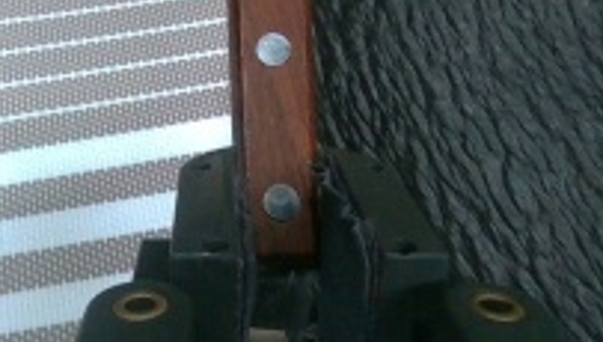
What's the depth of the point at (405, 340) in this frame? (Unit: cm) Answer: 7.8
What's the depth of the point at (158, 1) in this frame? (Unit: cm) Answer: 22.4
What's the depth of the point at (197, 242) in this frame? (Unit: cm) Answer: 7.7
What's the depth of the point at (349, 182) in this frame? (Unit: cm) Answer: 9.2
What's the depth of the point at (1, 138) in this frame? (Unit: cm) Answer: 19.3
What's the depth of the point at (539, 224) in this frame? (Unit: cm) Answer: 19.6
